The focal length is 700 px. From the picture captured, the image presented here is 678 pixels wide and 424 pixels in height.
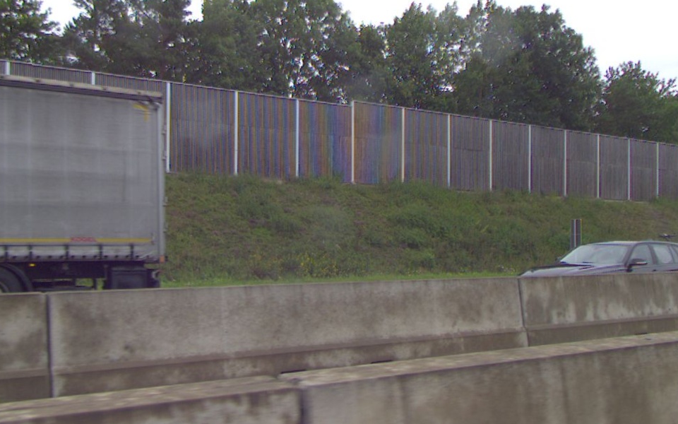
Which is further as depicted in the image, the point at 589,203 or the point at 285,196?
the point at 589,203

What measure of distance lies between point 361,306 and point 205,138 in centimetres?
621

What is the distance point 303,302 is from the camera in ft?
24.0

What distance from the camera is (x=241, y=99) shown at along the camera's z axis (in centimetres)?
3795

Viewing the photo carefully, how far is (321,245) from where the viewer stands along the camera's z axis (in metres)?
32.1

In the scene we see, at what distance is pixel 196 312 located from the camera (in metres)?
6.55

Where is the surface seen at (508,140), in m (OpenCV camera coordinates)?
(11.76, -4.86, 51.05)

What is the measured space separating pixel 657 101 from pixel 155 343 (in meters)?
66.8

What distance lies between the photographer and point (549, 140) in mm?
53791

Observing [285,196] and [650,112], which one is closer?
[285,196]

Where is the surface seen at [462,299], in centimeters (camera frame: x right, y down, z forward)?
(148, 102, 870)

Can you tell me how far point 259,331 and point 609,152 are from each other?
184ft

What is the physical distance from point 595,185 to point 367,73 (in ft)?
68.4

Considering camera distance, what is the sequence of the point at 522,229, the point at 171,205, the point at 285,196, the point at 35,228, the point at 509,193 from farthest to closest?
the point at 509,193
the point at 522,229
the point at 285,196
the point at 171,205
the point at 35,228

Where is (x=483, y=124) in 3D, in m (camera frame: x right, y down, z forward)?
(9.81, -5.84, 49.57)

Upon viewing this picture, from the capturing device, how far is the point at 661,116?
63.3 meters

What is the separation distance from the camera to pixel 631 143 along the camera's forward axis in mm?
60124

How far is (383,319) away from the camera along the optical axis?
312 inches

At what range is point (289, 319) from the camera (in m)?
7.18

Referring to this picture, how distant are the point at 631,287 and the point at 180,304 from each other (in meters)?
7.27

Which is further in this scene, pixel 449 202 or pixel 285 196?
pixel 449 202

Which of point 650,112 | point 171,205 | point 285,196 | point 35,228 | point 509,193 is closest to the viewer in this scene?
point 35,228

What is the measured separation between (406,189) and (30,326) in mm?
36886
